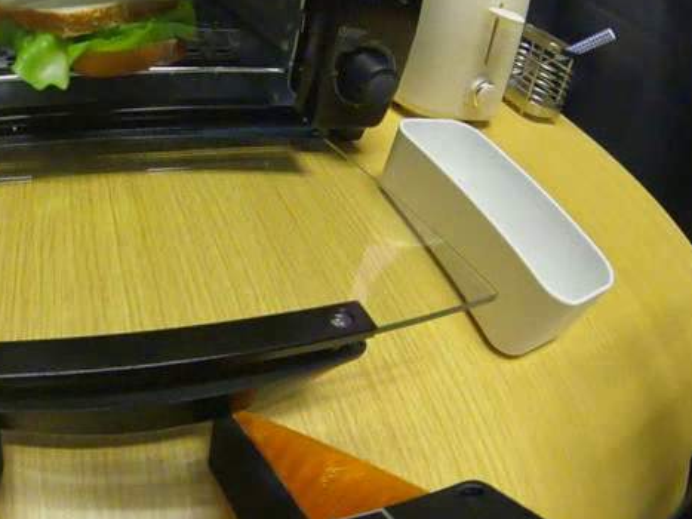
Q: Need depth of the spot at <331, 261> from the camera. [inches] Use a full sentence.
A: From the lens, the spot at <331, 261> is about 8.9 in away.
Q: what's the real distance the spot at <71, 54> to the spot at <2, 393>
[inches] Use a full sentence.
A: A string stretched from the spot at <71, 54> to the spot at <2, 393> would measure 6.7 in.
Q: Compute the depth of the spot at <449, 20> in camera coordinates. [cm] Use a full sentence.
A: From where the picture was taken, the spot at <449, 20> is about 30.7 cm away.
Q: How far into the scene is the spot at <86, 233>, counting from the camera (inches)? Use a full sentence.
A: Relative to the camera, the spot at <86, 233> sits at a depth of 7.4 in.
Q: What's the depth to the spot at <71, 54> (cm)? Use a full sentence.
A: Looking through the camera, the spot at <71, 54> is about 16.8 cm away.
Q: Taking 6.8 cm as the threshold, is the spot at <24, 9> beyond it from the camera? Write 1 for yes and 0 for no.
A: 1
